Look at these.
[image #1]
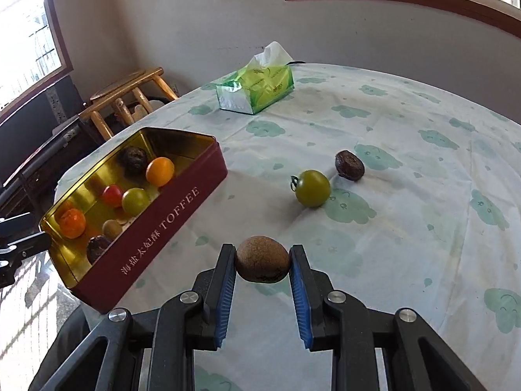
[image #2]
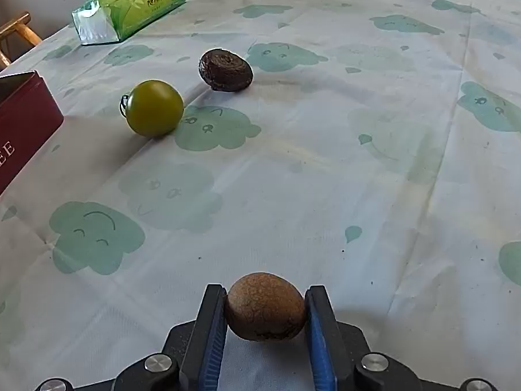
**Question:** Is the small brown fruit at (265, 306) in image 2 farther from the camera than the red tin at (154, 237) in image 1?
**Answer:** No.

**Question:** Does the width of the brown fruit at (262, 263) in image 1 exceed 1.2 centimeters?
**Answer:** Yes.

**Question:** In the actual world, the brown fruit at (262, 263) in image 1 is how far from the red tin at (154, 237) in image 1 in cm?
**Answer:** 15.7 centimeters.

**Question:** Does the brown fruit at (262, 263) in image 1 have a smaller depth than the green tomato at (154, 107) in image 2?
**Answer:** Yes.

